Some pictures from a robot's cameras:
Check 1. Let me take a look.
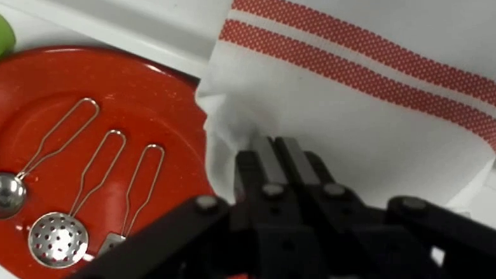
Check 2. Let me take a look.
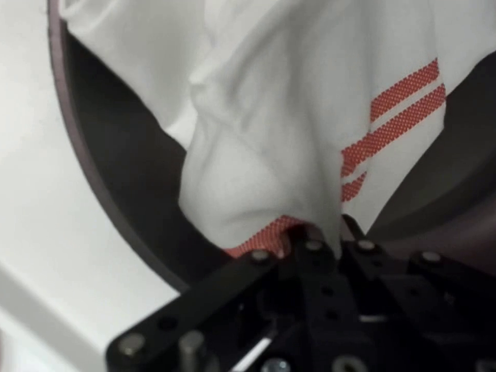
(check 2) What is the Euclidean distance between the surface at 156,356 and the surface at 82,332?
Roughly 0.232 meters.

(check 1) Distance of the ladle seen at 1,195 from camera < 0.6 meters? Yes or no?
Yes.

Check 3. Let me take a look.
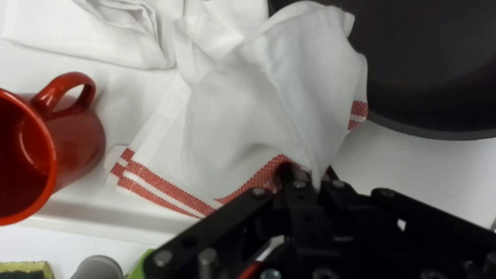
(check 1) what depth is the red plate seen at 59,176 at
Roughly 0.336 meters.

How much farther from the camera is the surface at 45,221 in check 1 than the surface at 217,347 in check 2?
0.255 meters.

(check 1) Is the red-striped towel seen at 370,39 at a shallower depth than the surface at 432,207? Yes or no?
No.

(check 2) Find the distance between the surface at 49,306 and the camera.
Roughly 0.268 meters.

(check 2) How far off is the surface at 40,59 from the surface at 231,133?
Roughly 0.133 meters.

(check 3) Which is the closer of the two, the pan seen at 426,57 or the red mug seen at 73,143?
The red mug.

